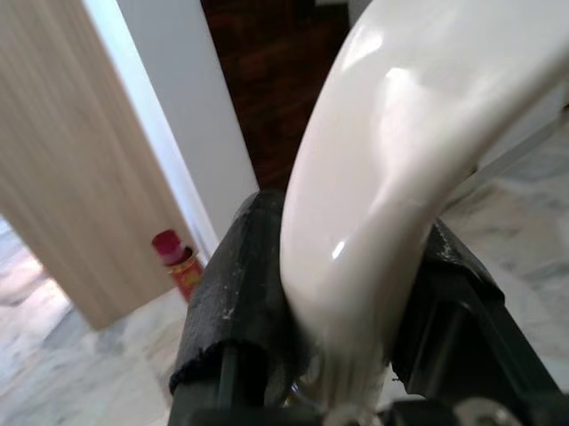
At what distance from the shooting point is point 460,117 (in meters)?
0.07

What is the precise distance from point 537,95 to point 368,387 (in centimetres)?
6.7

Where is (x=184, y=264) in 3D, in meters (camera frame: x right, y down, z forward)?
(-0.305, 0.174, 1.096)

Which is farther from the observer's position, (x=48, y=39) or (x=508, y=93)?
(x=48, y=39)

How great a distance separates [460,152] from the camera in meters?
0.07

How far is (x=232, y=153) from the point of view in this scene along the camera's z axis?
84.9 centimetres

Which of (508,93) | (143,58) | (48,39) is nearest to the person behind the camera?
(508,93)

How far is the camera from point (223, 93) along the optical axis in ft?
2.62

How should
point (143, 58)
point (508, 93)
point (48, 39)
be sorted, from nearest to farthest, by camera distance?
point (508, 93) → point (143, 58) → point (48, 39)

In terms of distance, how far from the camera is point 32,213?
3.382 ft

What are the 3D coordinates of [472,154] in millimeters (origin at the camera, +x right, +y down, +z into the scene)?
(39, -11, 76)

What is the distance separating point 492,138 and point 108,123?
1142mm

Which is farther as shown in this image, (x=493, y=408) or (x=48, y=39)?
(x=48, y=39)

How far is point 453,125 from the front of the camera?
71mm

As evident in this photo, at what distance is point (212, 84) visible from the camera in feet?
2.55

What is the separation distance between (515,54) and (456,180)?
1.05 inches

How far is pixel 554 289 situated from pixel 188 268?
1013 mm

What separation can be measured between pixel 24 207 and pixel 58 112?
28.6cm

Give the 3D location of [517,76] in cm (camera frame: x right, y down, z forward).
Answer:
(4.2, -2.4, 6.6)

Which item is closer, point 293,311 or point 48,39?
point 293,311

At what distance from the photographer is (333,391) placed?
0.242 feet

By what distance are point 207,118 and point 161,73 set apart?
0.13 meters

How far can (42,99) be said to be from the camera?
94.8 centimetres
